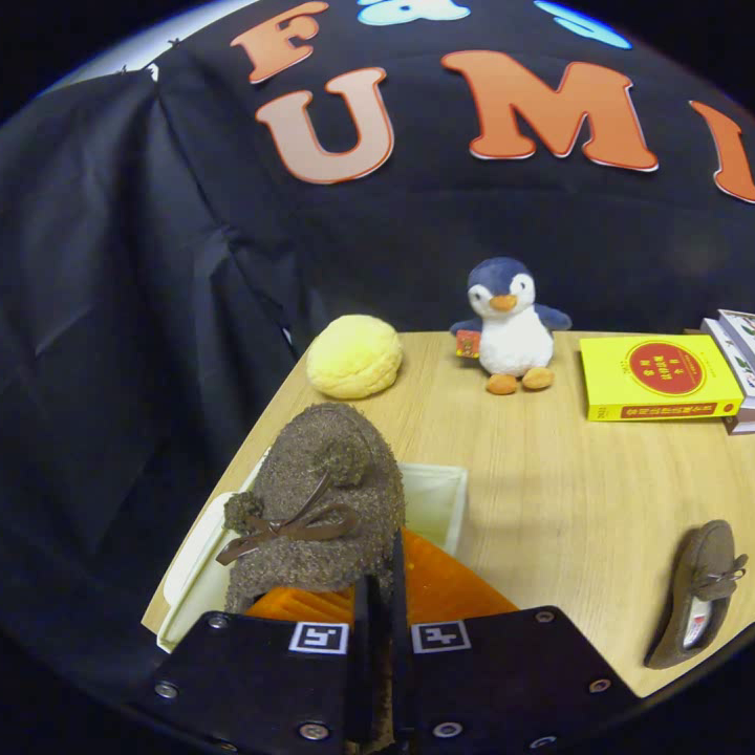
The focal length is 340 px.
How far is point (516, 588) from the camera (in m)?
0.293
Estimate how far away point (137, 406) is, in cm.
67.9
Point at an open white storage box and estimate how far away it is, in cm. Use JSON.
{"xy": [435, 498], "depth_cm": 24.6}
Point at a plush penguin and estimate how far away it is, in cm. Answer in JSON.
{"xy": [509, 325], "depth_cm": 48.3}
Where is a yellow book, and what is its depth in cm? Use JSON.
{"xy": [658, 378], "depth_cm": 39.2}
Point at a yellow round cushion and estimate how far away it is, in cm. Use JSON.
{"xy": [353, 357], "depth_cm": 53.6}
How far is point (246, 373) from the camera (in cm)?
97.9
